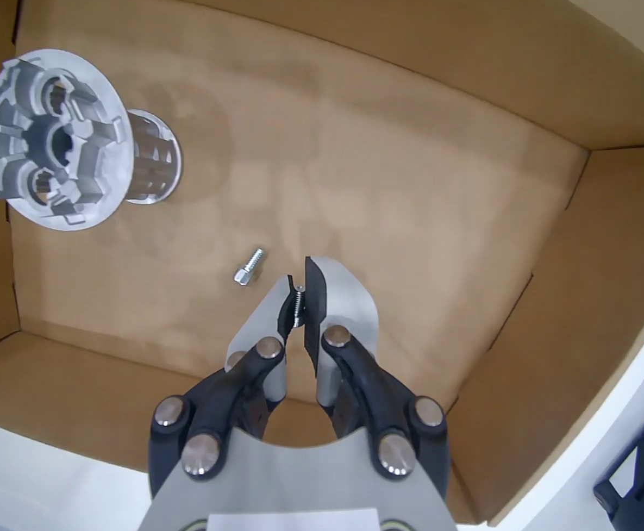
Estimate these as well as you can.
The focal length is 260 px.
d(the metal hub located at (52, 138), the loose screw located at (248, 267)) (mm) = 95
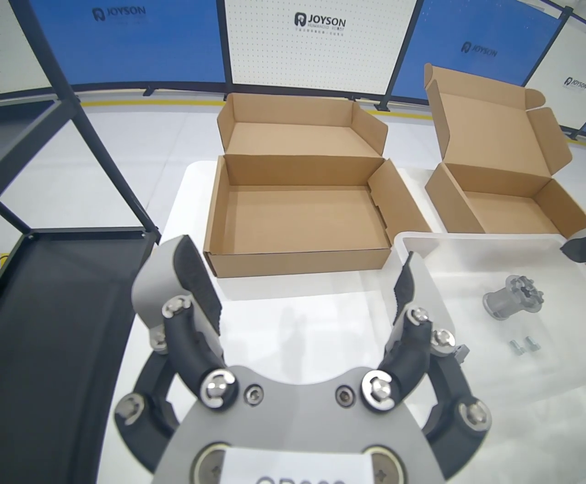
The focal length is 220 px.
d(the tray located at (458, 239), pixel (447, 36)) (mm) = 2408
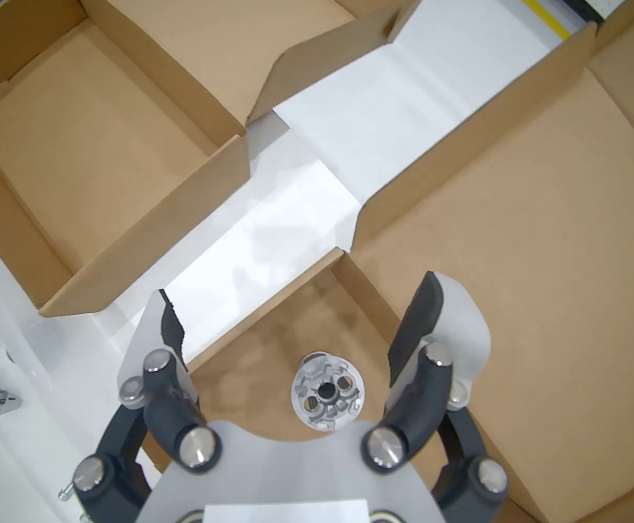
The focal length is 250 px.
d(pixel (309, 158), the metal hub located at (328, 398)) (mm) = 238
